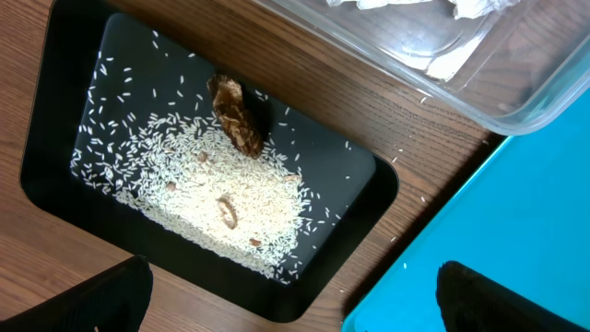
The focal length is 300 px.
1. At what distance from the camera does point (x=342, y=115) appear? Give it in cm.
around 24.6 centimetres
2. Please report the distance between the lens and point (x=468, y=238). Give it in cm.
around 27.2 centimetres
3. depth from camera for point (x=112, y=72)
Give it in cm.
around 25.1 centimetres
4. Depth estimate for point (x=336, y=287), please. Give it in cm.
around 31.1 centimetres
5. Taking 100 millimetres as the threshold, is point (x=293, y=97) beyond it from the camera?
yes
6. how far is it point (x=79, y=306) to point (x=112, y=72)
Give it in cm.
around 24.2 centimetres
